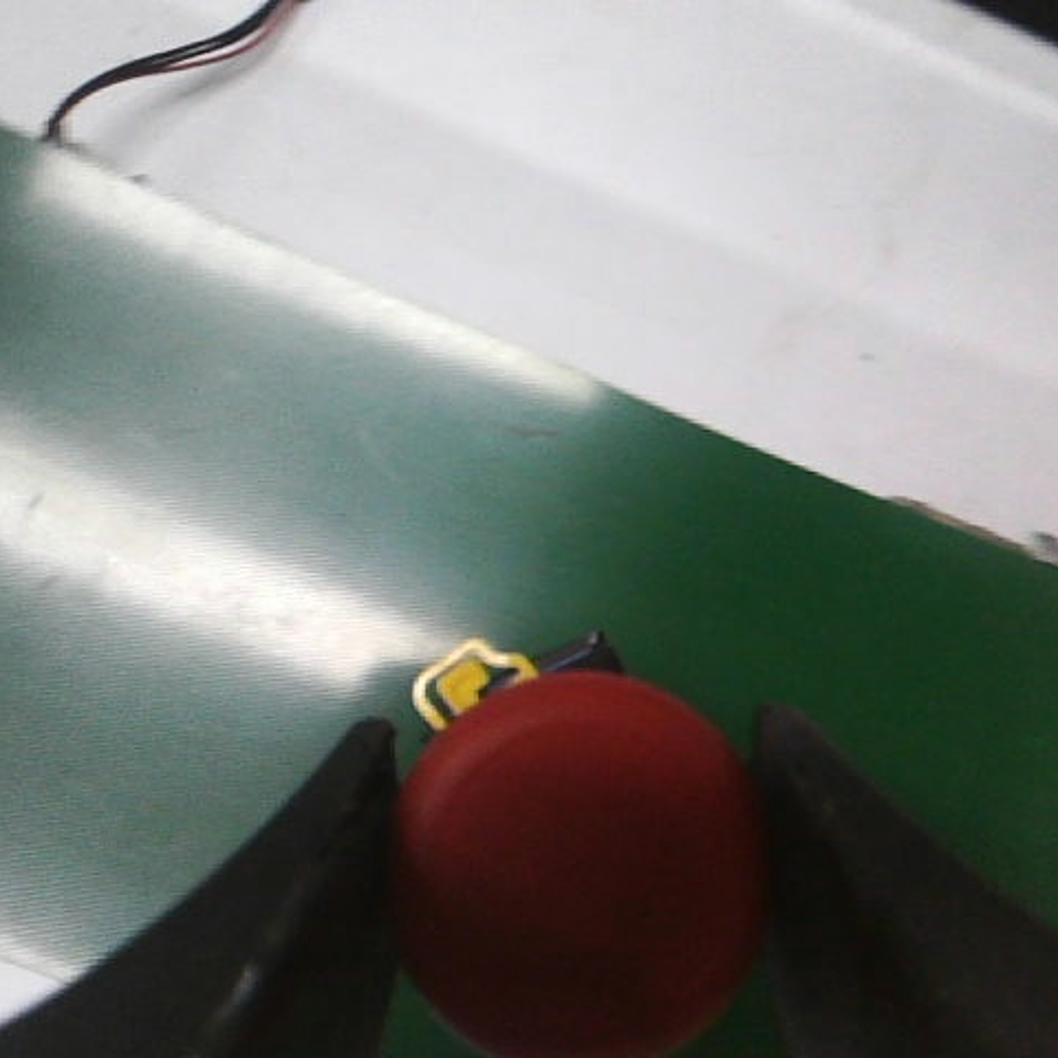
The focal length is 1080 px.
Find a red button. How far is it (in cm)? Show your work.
Position in the image: (583, 843)
Edge pixels: (393, 865), (763, 865)
Size in pixels = 763 - 393 = 370 px
Real size ≈ 3.3 cm
Depth = focal length * real size / size in pixels = 1080 * 3.3 / 370 = 9.6 cm
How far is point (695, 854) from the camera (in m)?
0.10
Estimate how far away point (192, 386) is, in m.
0.22
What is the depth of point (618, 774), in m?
0.10
